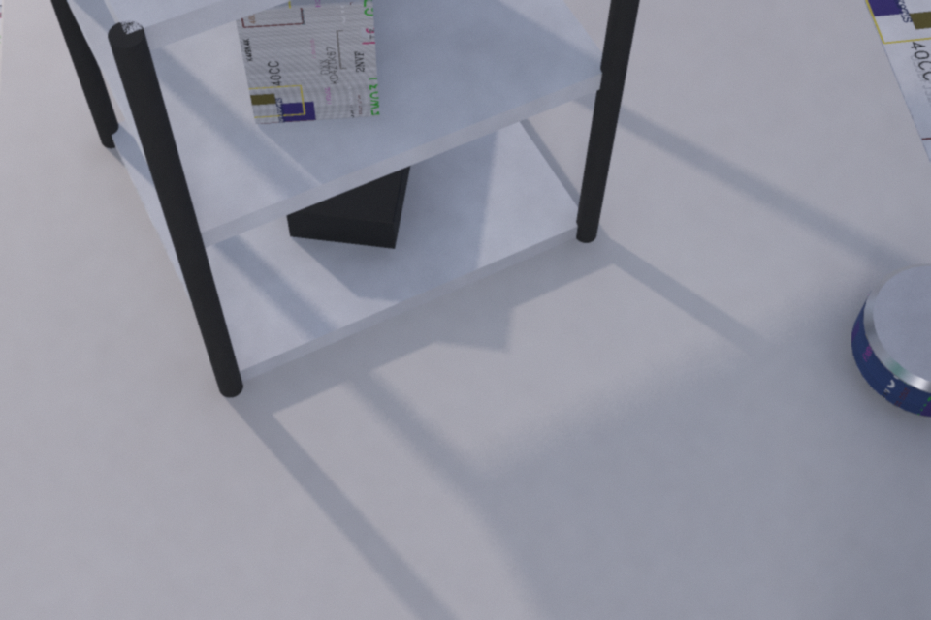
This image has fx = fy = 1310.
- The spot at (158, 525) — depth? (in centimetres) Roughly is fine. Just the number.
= 70
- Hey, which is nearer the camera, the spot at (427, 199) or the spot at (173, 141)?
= spot at (173, 141)
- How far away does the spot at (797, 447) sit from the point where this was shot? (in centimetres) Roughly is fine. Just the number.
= 73
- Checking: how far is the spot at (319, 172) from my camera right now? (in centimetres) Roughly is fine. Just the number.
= 63
